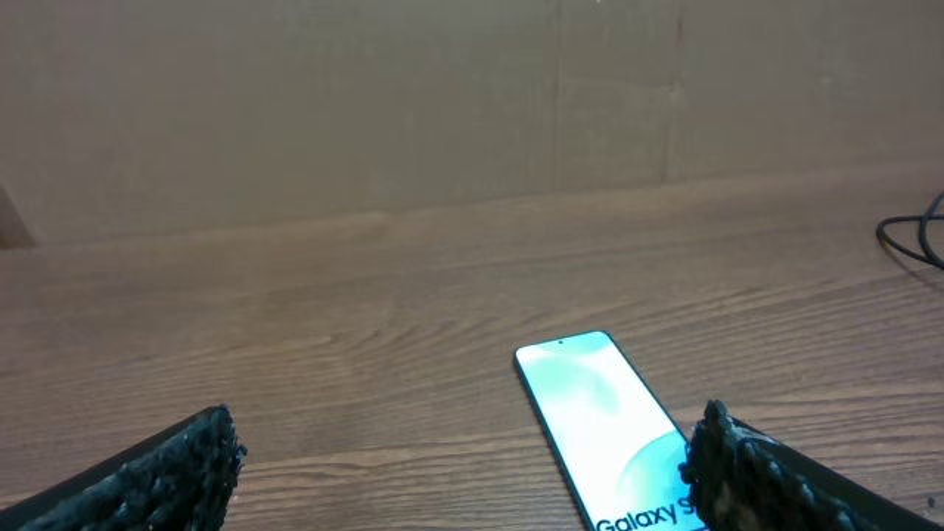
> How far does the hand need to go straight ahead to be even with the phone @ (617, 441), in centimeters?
13.5 cm
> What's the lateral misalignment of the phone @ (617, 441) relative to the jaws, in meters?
right by 0.085 m
